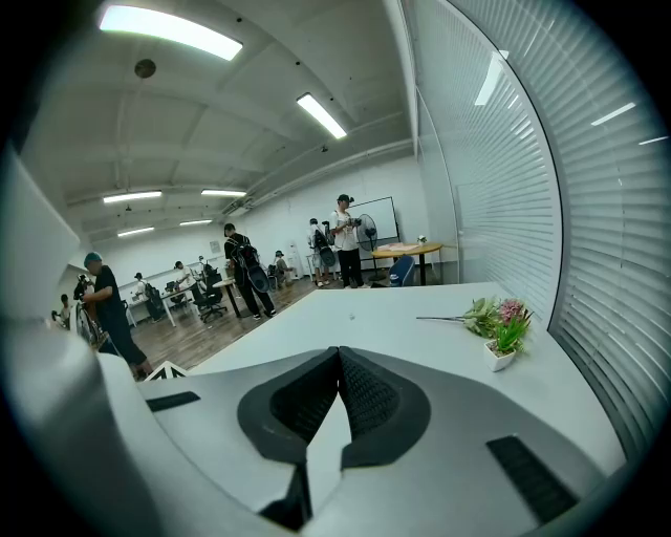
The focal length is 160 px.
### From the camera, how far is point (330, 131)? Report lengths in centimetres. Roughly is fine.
214 cm.

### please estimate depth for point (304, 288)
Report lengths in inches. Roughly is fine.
148 in.

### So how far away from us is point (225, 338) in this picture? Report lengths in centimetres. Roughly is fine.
200 cm.

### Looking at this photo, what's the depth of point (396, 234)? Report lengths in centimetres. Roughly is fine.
319 cm.

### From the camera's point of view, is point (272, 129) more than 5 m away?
No.

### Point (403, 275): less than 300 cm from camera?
Yes.

